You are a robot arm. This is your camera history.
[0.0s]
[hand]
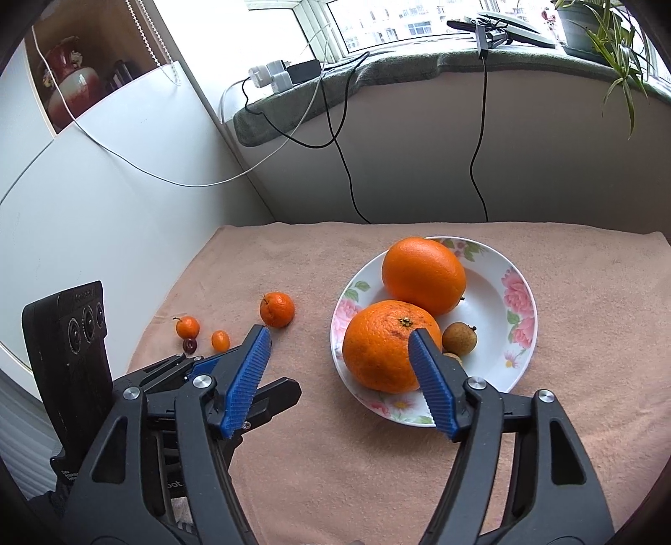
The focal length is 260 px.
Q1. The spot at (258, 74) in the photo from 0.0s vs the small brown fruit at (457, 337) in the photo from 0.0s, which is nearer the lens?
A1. small brown fruit at (457, 337) in the photo from 0.0s

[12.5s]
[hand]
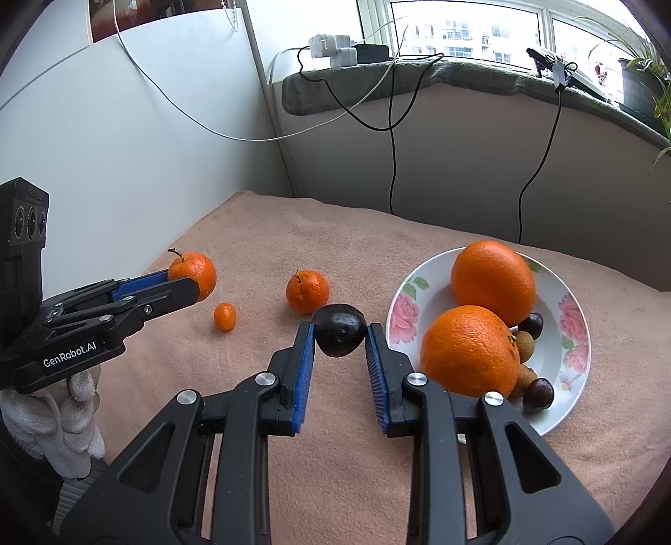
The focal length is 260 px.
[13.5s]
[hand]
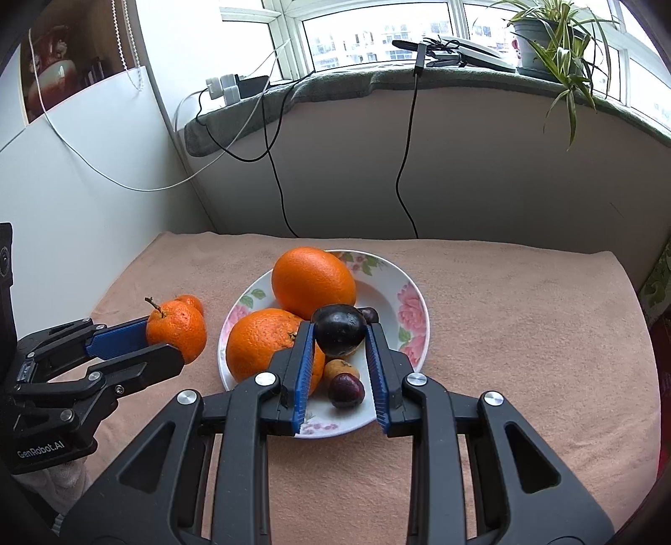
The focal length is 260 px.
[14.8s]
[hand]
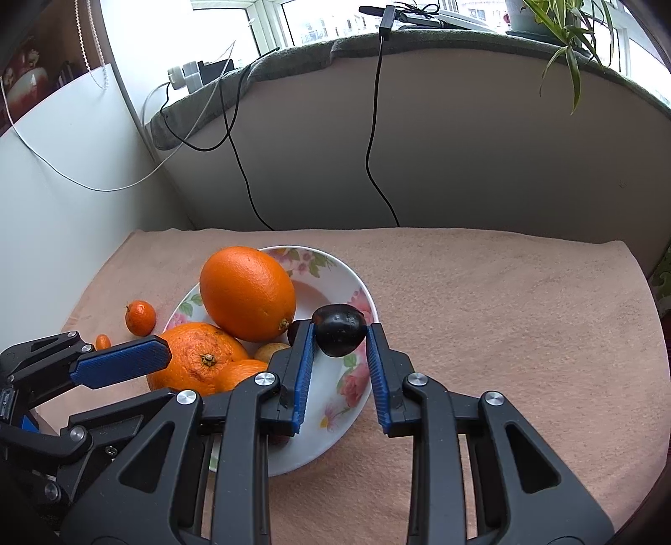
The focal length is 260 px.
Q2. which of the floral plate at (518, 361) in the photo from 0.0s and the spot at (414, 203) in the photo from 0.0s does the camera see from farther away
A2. spot at (414, 203) in the photo from 0.0s

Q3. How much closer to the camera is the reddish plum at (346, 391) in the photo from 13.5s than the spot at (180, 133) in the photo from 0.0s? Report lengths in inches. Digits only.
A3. 9.8

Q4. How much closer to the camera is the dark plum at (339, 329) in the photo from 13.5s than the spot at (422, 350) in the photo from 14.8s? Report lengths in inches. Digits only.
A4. 1.9

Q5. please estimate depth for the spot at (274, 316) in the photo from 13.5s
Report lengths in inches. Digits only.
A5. 7.0

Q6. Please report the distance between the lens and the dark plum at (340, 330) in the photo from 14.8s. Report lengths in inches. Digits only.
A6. 4.4

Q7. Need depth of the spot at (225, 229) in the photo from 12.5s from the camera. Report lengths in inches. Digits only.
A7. 15.0

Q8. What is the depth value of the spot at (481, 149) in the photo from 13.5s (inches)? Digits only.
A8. 12.1

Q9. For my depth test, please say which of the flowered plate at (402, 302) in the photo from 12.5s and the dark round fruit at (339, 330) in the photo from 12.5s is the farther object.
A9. flowered plate

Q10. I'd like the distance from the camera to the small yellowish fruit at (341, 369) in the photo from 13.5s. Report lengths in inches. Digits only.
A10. 6.8

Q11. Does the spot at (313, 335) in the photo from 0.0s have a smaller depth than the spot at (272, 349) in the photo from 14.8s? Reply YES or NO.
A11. NO

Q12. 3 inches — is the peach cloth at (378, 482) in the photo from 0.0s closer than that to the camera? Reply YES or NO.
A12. NO

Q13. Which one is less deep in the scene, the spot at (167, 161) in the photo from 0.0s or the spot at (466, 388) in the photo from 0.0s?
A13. spot at (466, 388) in the photo from 0.0s

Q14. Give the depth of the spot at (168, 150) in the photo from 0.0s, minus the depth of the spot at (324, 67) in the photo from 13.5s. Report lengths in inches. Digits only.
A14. -21.0

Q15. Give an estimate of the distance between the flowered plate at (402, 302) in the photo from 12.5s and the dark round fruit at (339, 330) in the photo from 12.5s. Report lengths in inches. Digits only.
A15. 4.0

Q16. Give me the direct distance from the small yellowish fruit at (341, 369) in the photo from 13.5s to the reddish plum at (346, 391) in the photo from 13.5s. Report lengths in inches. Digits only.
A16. 0.9

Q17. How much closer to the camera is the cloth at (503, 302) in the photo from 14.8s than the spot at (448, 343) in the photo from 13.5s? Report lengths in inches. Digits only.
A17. 1.2

